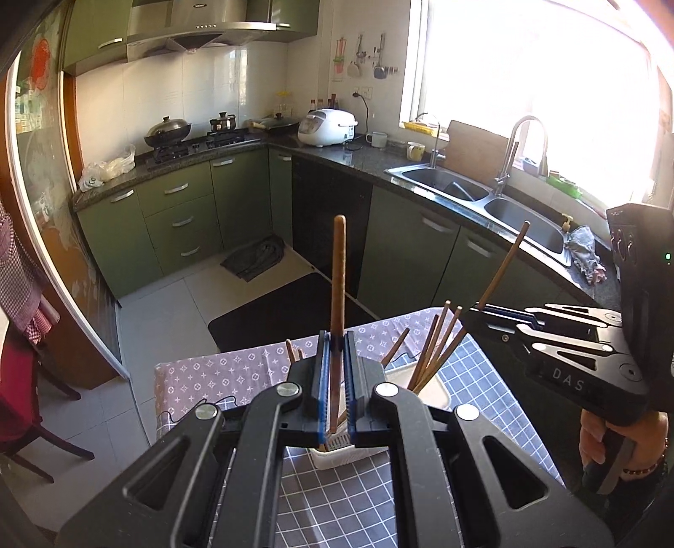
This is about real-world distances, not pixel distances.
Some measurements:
The Euclidean distance from pixel (526, 250) to pixel (402, 264) measures 53.5 centimeters.
From the camera's viewpoint, the farther of pixel (263, 411) and pixel (160, 138) is pixel (160, 138).
The estimated distance from pixel (483, 370) to pixel (263, 411) is 48.4 centimeters.
